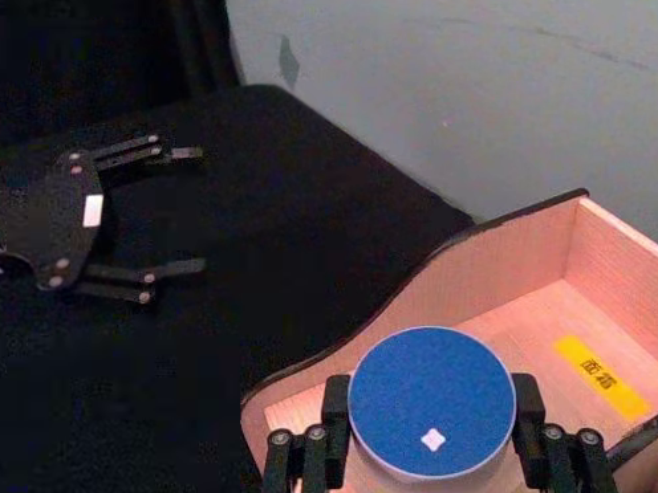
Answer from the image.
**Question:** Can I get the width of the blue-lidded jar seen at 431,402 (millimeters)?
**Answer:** approx. 46 mm

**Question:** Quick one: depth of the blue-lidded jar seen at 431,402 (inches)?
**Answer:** approx. 5.6 in

